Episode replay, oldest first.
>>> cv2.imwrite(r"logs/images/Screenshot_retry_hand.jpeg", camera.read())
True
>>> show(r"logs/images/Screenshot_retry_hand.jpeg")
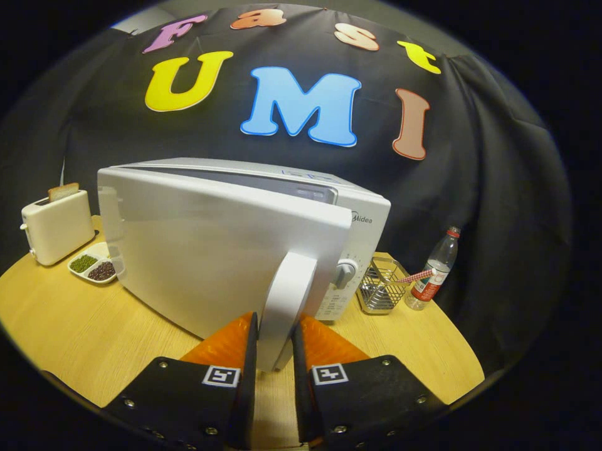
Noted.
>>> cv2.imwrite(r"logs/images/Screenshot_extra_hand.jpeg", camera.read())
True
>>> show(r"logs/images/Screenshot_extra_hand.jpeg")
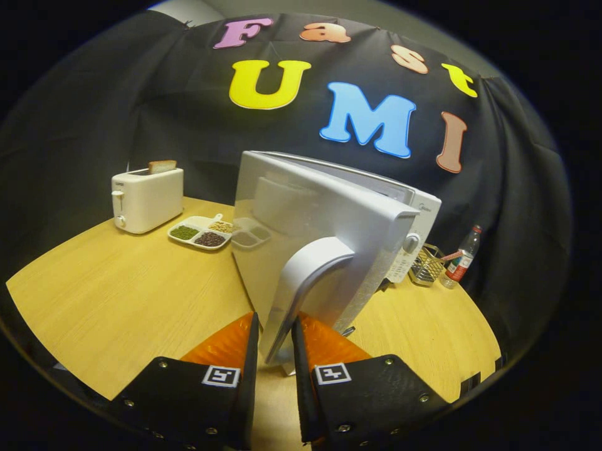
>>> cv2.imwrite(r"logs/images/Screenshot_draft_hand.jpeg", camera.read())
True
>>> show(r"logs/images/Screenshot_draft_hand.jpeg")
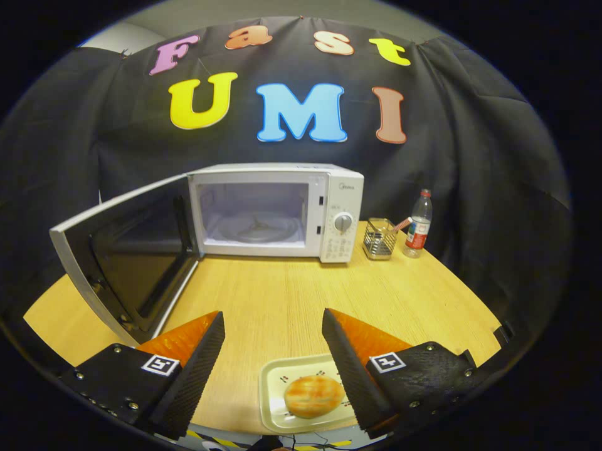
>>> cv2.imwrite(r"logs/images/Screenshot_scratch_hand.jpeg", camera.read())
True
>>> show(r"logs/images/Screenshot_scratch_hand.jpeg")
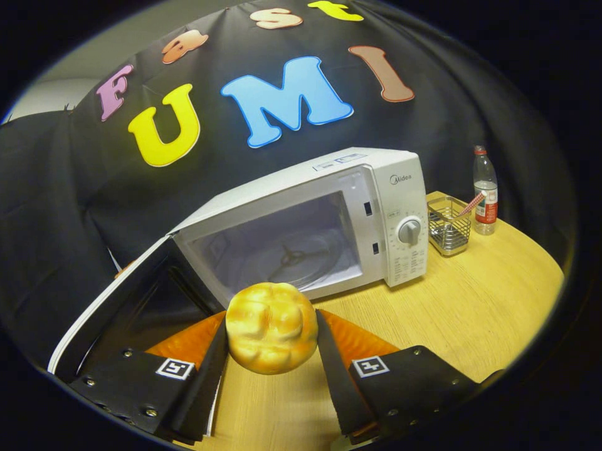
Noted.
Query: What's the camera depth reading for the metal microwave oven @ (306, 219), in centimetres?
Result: 53.4
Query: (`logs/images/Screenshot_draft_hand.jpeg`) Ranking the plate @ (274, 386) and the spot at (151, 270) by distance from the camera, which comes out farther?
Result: spot at (151, 270)
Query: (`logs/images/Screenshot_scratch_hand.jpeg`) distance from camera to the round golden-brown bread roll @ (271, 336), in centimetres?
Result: 10.1
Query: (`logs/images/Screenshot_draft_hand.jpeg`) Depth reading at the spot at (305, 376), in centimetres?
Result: 19.3
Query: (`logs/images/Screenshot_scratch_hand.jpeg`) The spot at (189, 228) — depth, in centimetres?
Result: 24.9
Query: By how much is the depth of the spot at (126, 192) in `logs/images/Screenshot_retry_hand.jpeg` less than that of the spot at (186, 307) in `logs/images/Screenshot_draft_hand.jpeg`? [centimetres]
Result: 16.3
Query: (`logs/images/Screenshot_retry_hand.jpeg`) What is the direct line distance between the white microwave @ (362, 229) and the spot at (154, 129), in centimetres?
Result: 68.5
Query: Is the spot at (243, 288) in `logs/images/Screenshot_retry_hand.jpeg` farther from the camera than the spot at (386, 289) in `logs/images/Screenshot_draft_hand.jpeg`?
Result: Nope
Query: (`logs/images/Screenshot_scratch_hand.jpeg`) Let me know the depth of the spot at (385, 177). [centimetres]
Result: 21.9
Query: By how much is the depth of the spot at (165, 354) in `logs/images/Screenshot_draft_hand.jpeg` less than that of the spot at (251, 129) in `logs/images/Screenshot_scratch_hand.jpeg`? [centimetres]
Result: 47.6
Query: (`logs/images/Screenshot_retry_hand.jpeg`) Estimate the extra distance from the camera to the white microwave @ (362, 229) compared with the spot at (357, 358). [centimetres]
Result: 14.3
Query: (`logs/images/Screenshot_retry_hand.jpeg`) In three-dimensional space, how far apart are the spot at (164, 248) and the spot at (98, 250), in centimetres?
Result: 40.1
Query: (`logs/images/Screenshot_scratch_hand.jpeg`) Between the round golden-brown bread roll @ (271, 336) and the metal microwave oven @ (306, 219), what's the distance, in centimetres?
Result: 44.4
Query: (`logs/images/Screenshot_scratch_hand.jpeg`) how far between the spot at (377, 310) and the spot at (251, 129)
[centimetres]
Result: 60.3
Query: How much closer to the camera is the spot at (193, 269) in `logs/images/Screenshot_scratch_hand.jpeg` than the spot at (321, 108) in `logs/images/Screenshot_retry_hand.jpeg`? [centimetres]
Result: 21.9
